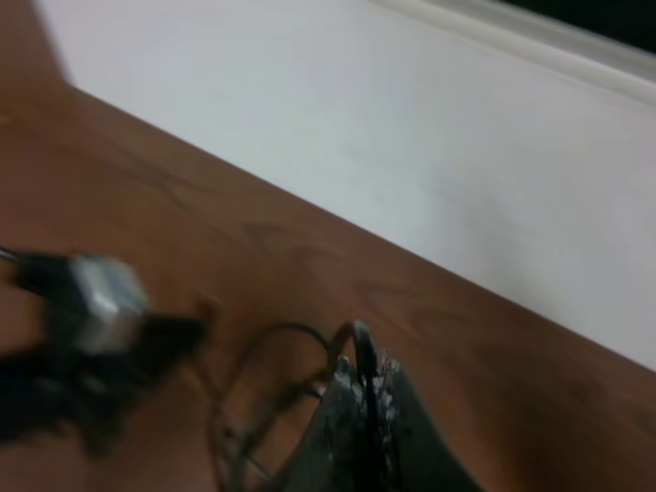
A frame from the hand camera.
### How far away does the surface at 197,187 sit from the point where this was shot?
a. 151.1 cm b. 576.0 cm c. 77.4 cm d. 295.1 cm
c.

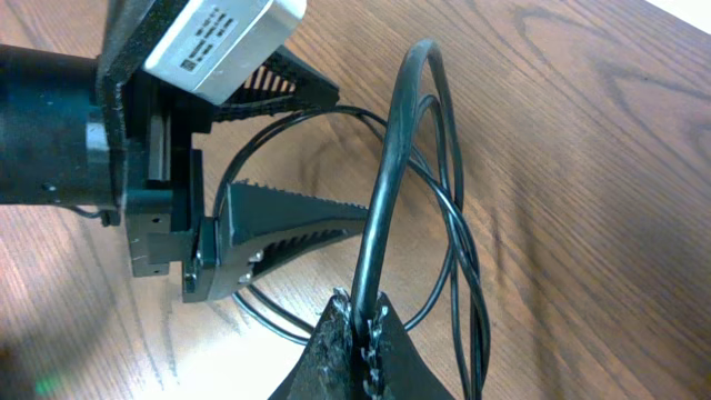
### How far away does the surface at 241,121 sit from the point where this was shot?
a. 38.6 cm b. 17.8 cm
a.

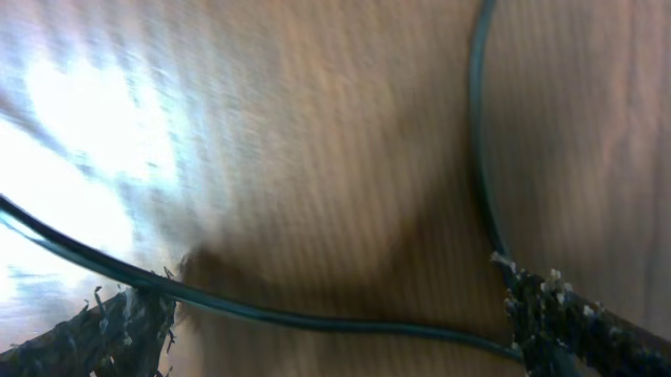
### How far away does the surface at 217,18 sit from the point where this was shot?
a. 6.4 cm b. 15.5 cm c. 4.1 cm d. 10.0 cm
d.

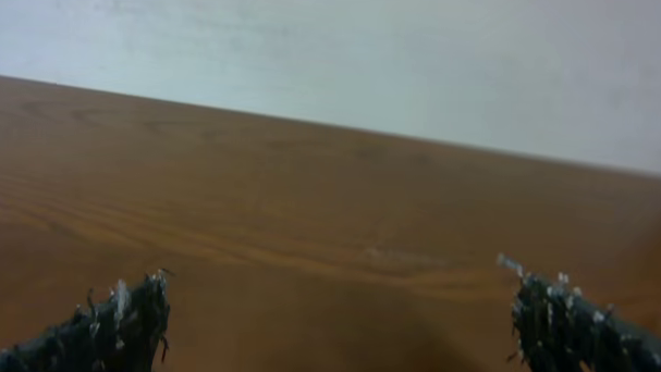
### How far away does the surface at 587,271 sit from the point where this was shot?
a. 37.5 cm b. 22.9 cm
a.

